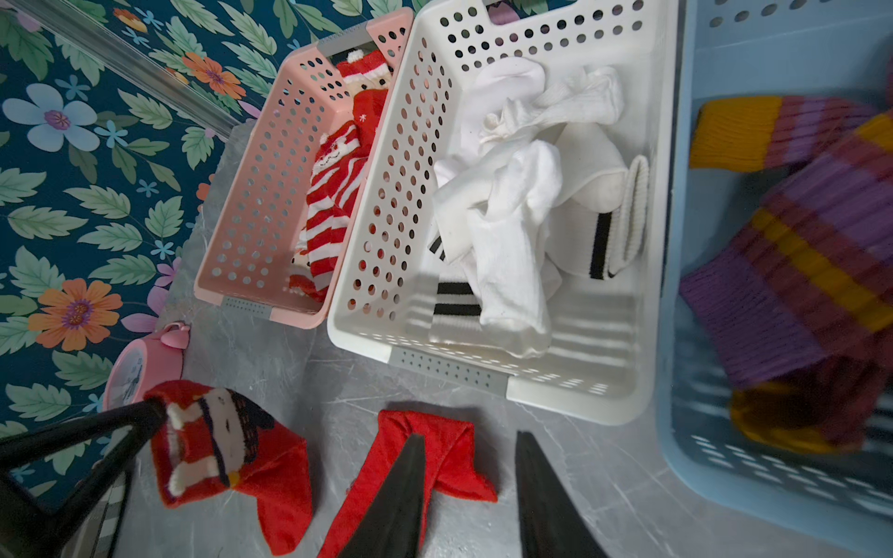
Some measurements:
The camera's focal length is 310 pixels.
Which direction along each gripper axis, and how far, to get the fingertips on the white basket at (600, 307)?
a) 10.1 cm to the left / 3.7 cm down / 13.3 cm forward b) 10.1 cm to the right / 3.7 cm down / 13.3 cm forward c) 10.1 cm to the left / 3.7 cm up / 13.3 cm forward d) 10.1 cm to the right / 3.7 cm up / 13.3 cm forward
b) 10.1 cm to the right / 3.7 cm down / 13.3 cm forward
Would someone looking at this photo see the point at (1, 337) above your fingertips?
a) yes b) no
a) yes
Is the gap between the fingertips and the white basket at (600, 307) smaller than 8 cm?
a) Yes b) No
b) No
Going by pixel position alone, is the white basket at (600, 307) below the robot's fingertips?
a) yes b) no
b) no
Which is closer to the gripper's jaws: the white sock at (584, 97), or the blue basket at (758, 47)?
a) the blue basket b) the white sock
b) the white sock
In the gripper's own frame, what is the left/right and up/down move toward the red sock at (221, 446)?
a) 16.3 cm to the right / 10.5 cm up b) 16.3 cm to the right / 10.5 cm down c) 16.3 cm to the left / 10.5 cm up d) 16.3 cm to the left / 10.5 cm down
d) 16.3 cm to the left / 10.5 cm down
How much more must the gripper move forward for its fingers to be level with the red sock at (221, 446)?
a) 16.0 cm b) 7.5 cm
b) 7.5 cm
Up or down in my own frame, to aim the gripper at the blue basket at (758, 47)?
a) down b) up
b) up
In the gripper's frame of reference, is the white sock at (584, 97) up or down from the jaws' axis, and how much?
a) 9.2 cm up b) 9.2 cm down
a) 9.2 cm up
